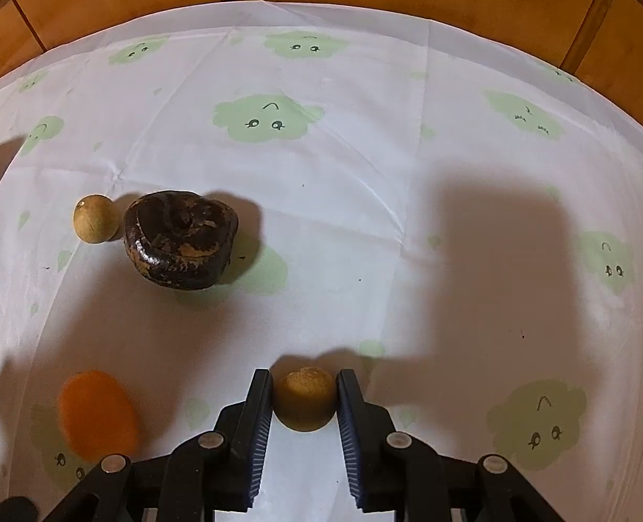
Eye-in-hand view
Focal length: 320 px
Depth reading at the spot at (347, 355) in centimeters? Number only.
12.7
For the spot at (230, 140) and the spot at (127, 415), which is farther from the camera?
spot at (230, 140)
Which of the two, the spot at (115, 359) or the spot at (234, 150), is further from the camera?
spot at (234, 150)
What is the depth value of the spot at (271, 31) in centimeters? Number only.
22.3
